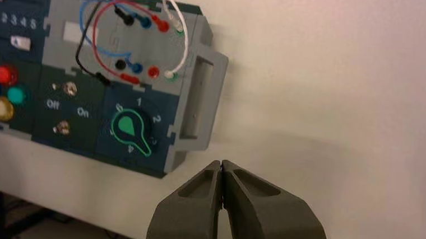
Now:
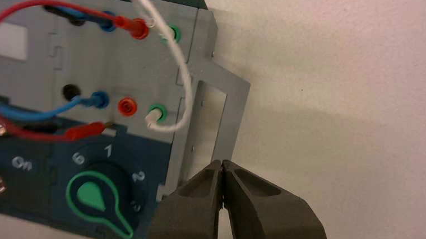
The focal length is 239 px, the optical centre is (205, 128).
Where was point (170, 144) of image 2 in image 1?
[178, 96]
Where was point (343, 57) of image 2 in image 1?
[298, 54]
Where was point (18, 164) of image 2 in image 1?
[80, 113]
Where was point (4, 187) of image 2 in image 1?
[68, 130]
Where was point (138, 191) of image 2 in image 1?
[155, 129]
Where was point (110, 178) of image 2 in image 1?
[139, 114]
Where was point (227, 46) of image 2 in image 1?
[220, 47]
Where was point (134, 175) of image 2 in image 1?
[154, 118]
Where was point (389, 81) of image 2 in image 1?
[331, 69]
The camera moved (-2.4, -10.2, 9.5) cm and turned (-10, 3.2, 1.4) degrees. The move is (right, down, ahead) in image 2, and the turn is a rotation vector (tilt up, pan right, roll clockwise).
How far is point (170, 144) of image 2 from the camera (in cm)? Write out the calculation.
Same point in image 1: (178, 96)
Lens distortion: small
With the camera's turn undone = (178, 96) rotated by (10, -3.2, -1.4) degrees = (162, 52)
Disparity in y = 52 − 144 = -92 px
Pixels from centre = 52 − 128 = -76 px
Depth = (focal length × move down − pixels from centre × move ahead) / disparity = (239 × (-10.2) − (-76) × 9.5) / (-92) = (-2437.8 − (-722)) / (-92) = -1715.8 / (-92) = 18.6 cm
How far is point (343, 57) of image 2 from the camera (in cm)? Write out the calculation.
Same point in image 1: (298, 54)
Lens distortion: small
With the camera's turn undone = (298, 54) rotated by (10, -3.2, -1.4) degrees = (287, 5)
Disparity in x = 287 − 343 = -56 px
Pixels from centre = 287 − 205 = 82 px
Depth = (focal length × move right − pixels from centre × move ahead) / disparity = (239 × (-2.4) − 82 × 9.5) / (-56) = (-573.6 − 779) / (-56) = -1352.6 / (-56) = 24.2 cm
